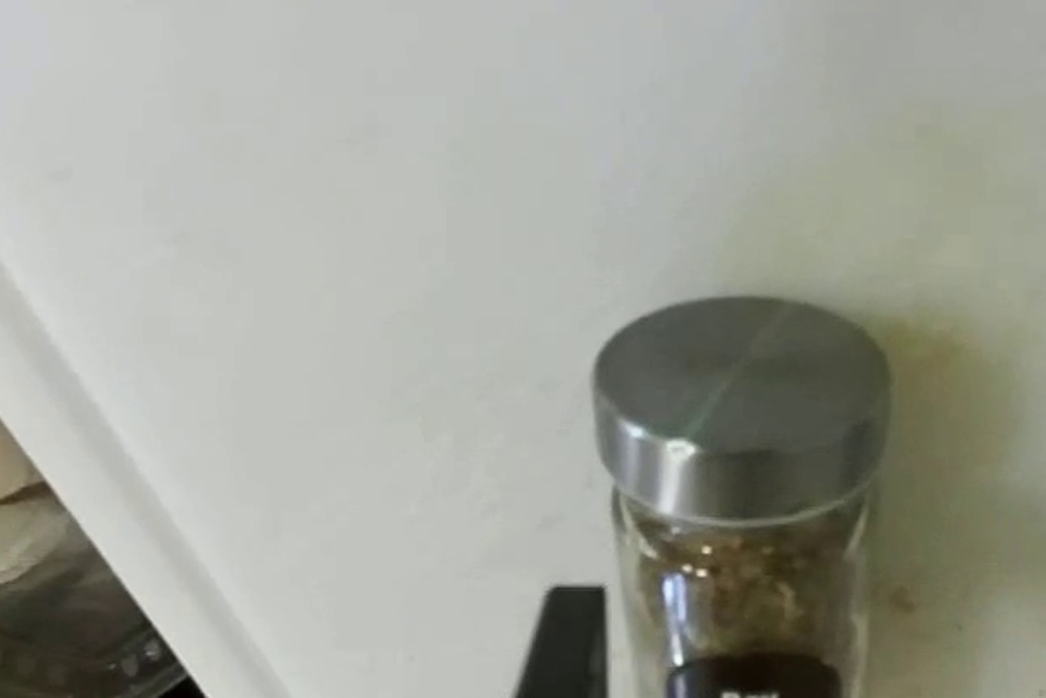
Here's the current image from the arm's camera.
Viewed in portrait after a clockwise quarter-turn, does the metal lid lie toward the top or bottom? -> Bottom.
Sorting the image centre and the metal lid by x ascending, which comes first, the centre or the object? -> The centre.
